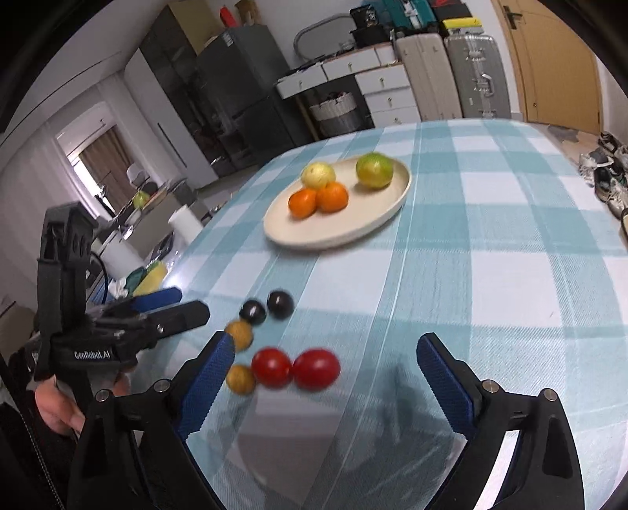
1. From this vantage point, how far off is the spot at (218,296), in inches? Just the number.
11.3
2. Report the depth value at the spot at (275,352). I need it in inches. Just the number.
6.6
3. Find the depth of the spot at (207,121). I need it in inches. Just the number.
93.5
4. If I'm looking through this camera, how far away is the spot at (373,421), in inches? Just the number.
5.1
